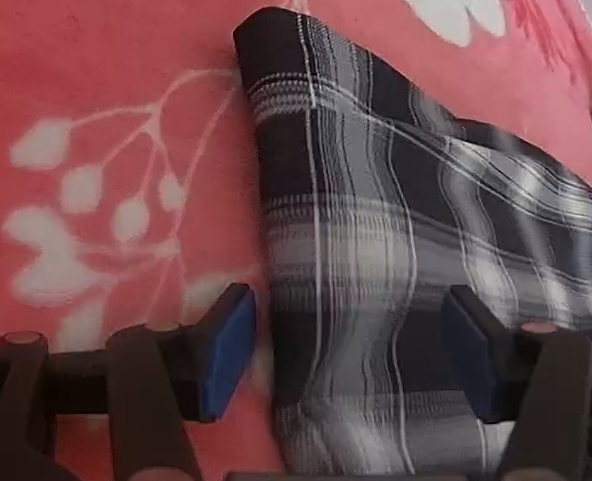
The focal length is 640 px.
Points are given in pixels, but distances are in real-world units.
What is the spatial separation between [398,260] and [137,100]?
0.083 metres

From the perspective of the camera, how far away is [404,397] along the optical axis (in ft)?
0.569

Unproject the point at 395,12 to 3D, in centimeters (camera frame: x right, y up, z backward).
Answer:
(5.1, 11.6, -30.8)

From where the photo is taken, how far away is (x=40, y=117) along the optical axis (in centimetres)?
13.8

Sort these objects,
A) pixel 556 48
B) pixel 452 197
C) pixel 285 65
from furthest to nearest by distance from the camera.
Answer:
pixel 556 48, pixel 452 197, pixel 285 65

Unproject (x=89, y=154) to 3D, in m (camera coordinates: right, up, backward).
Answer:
(-0.049, 0.019, -0.145)

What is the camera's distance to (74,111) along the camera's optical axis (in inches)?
5.75

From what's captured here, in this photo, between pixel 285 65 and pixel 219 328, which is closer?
pixel 219 328

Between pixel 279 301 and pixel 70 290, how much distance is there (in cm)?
5.4

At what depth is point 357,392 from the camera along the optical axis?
0.541 ft

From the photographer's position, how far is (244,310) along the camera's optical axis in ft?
0.448

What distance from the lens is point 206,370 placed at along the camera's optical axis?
104 millimetres

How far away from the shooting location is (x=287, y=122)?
0.171m

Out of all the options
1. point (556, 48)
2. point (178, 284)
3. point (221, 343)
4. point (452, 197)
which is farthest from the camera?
point (556, 48)

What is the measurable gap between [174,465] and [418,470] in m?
0.114

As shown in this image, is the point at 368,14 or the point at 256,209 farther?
the point at 368,14

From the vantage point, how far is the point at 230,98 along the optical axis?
190 mm

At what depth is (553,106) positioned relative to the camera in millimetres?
473

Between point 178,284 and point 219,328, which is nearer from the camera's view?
point 219,328

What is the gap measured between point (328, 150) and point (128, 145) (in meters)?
0.054

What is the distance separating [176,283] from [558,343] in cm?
9.0

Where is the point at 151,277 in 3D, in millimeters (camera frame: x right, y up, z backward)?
(-33, -9, -146)

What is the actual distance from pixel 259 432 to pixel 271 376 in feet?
0.051
